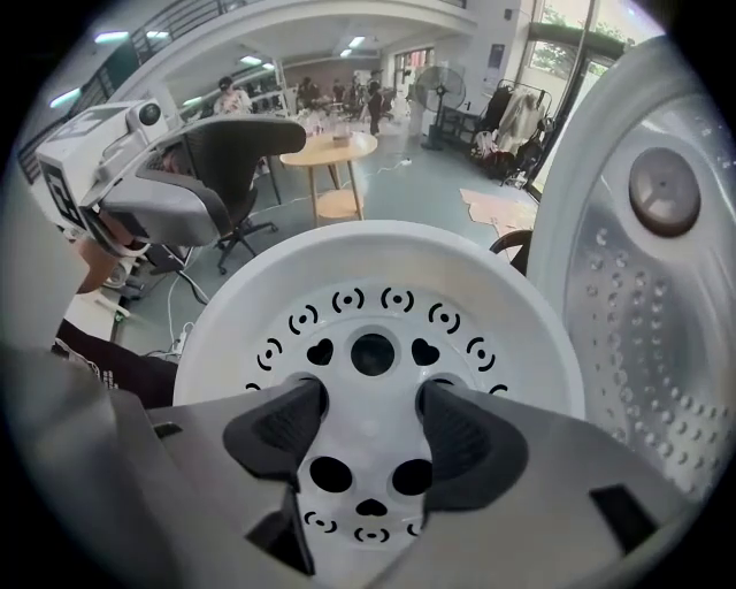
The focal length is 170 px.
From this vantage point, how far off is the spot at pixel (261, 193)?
The spot at pixel (261, 193) sits about 2107 mm away.
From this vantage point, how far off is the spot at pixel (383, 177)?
The spot at pixel (383, 177) sits about 2368 mm away.
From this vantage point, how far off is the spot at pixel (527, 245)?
The spot at pixel (527, 245) sits about 733 mm away.
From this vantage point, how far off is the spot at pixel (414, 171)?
The spot at pixel (414, 171) sits about 2481 mm away.
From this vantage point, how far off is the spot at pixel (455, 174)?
The spot at pixel (455, 174) sits about 2512 mm away.
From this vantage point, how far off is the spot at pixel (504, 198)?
The spot at pixel (504, 198) sits about 2247 mm away.
